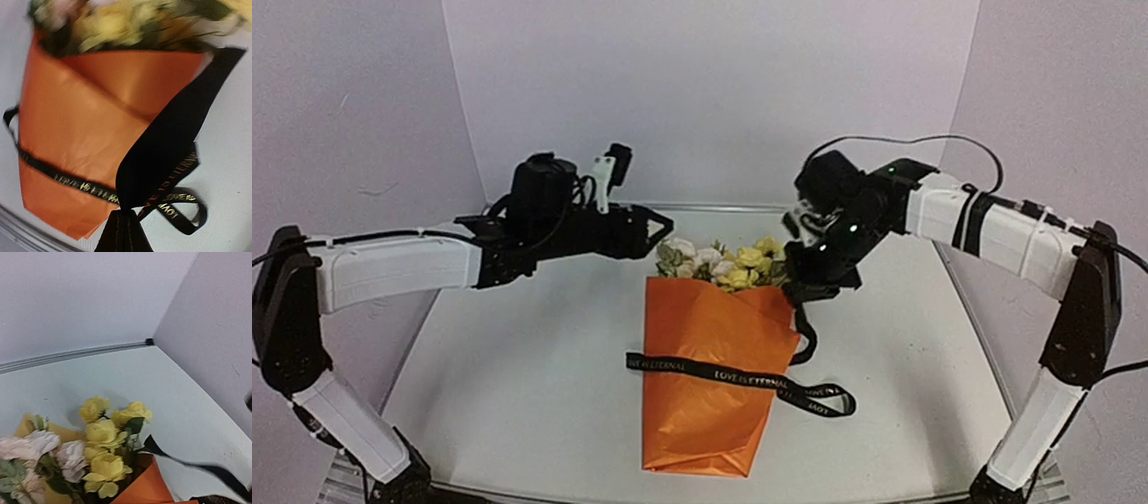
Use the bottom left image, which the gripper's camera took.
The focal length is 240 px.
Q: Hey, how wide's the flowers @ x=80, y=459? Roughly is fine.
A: 39 mm
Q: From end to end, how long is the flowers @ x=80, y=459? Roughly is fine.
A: 60 mm
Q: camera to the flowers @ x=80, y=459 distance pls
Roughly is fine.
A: 339 mm
